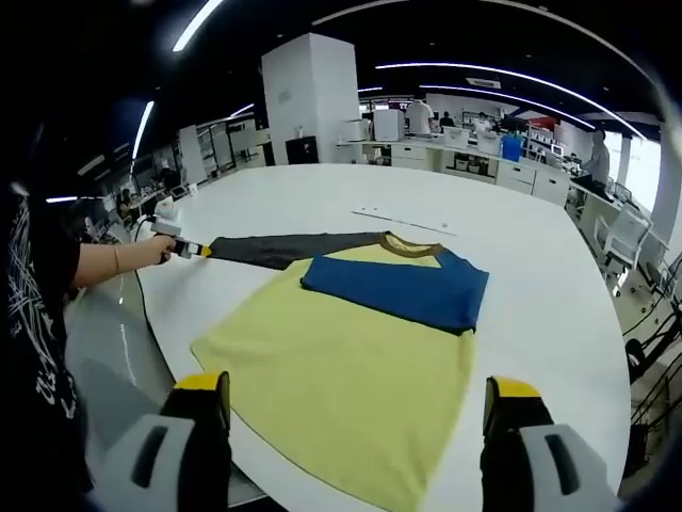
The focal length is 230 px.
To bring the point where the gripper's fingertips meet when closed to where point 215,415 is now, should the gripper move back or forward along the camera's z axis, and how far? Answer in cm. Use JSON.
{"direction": "back", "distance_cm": 6.7}

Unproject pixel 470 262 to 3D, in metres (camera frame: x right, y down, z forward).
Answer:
(0.229, -0.017, 0.389)

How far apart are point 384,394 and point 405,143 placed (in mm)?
2476

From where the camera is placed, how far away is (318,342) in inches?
11.10

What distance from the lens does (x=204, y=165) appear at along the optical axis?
4965 mm

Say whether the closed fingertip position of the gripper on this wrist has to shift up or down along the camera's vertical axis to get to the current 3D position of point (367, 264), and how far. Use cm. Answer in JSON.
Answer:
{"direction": "up", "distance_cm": 6.9}

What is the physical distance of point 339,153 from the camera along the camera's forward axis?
2.816 metres

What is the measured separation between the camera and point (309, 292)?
0.355 meters

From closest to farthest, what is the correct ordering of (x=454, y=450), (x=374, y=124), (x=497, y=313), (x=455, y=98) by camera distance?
(x=454, y=450) < (x=497, y=313) < (x=374, y=124) < (x=455, y=98)

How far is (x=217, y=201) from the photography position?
945mm

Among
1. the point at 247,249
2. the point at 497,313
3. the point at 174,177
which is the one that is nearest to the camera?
the point at 497,313

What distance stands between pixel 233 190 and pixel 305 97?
2222 mm

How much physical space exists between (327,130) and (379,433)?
10.345 ft

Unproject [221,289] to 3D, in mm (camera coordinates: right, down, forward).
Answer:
(-254, 35, 386)

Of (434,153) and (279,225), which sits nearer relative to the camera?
(279,225)

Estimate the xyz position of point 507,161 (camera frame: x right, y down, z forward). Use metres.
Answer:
(1.466, -1.032, 1.539)

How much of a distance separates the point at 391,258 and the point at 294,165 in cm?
122.2

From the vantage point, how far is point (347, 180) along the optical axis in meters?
0.868

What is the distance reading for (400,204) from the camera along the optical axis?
0.633m

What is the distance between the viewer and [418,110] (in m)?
3.233

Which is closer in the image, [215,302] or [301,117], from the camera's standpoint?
[215,302]

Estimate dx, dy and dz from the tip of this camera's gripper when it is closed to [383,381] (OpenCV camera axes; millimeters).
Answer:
(25, 69, 105)

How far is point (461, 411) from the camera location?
18.8 cm

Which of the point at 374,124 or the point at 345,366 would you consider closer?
the point at 345,366

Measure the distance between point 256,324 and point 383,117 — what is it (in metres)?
2.574

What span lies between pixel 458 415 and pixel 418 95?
6940 mm

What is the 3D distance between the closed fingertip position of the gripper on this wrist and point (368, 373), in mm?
130
